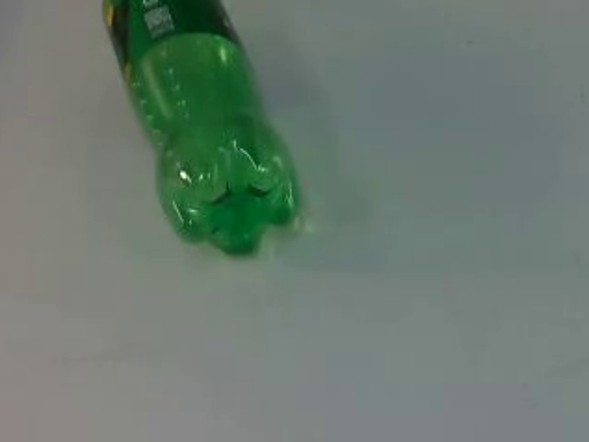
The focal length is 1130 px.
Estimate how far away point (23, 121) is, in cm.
59.4
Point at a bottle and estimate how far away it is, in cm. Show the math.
Position in the image: (227, 175)
Edges: (134, 106), (247, 58)
Apparent size = √((247 − 134)² + (106 − 58)²) = 123 px
Physical size ≈ 5.8 cm
Depth = focal length × physical size / apparent size = 1130 × 5.8 / 123 = 53.3 cm
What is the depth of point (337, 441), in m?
0.463
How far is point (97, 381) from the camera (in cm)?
48.6
